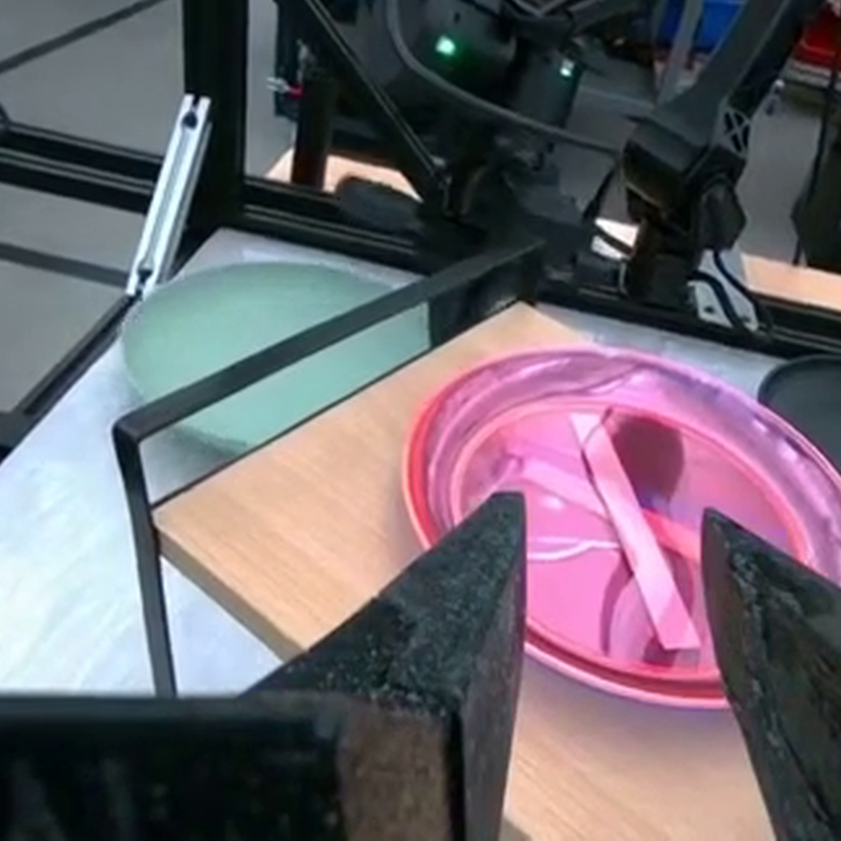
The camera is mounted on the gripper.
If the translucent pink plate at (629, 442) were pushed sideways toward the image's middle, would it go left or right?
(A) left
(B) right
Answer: A
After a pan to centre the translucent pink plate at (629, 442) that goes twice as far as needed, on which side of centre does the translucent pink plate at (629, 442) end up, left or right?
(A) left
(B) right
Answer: A
